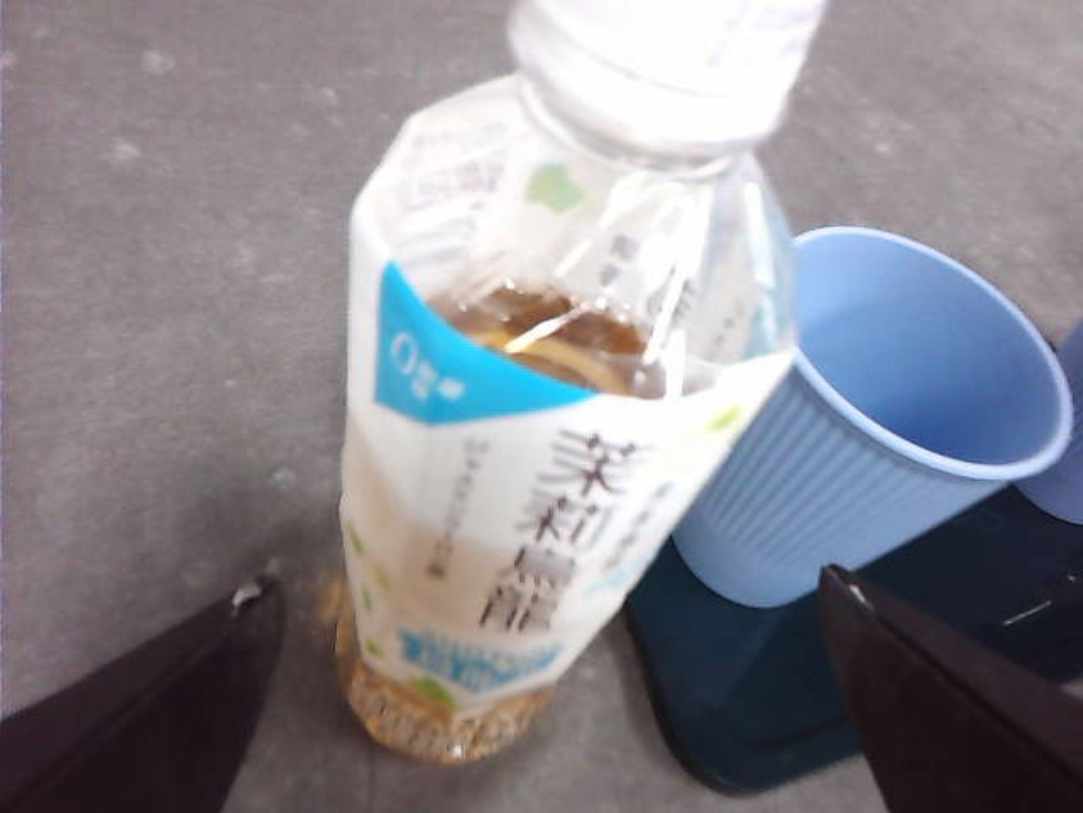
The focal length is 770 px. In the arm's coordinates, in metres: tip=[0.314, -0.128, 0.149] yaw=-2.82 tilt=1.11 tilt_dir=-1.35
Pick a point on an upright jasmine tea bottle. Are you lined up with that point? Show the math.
Upright jasmine tea bottle: pixel (542, 510)
Where the gripper would land if lowered straight down: (560, 592)
Gap right in the picture ≈ -0.008 m
Gap up in the picture ≈ -0.001 m
Picture right, in the arm's axes = (cos(yaw), sin(yaw)) = (cos(-2.82), sin(-2.82)) = (-0.949, -0.316)
Picture up, in the arm's axes = (-sin(yaw), cos(yaw)) = (0.316, -0.949)
Move = gap right × picture right + gap up × picture up = -0.008 × (-0.949, -0.316) + (-0.001) × (0.316, -0.949) = (0.007, 0.003) m
Goal = tip + move = (0.314, -0.128) + (0.007, 0.003) = (0.321, -0.125) m
Length of the move = √(0.007² + 0.003²) = 0.008 m
Lined up (within 0.02 m)? 0.008 < 0.02, so yes
